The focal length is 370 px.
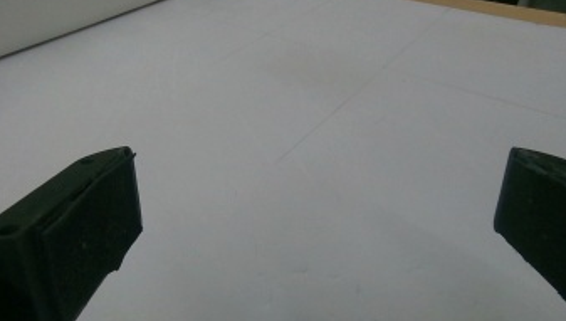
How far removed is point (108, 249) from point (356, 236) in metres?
0.117

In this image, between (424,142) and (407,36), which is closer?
(424,142)

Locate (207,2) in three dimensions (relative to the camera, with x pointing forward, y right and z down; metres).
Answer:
(0.414, -0.087, -0.182)

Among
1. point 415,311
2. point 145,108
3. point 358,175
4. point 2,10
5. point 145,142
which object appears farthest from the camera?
point 2,10

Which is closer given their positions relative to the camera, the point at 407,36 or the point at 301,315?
the point at 301,315

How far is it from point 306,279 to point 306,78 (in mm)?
166

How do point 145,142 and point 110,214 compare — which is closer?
point 110,214

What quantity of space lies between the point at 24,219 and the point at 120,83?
0.251 meters

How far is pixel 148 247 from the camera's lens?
169 millimetres

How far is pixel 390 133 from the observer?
0.222 meters

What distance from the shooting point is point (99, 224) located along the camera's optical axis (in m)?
0.073

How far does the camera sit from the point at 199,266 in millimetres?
161

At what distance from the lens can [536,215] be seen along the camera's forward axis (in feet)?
0.261

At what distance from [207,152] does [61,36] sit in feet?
0.837

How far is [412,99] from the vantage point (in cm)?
24.7

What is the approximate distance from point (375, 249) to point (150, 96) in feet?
0.636

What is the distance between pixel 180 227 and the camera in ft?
0.581

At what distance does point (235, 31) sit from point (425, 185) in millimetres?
242

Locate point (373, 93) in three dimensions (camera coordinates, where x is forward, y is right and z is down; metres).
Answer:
(0.255, 0.064, -0.047)

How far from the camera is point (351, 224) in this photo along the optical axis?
0.174 metres

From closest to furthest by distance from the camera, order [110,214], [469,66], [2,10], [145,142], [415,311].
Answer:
[110,214]
[415,311]
[145,142]
[469,66]
[2,10]

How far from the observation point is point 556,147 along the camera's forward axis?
0.673 ft

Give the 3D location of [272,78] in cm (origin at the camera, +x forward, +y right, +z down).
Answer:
(27.8, -0.8, -6.3)
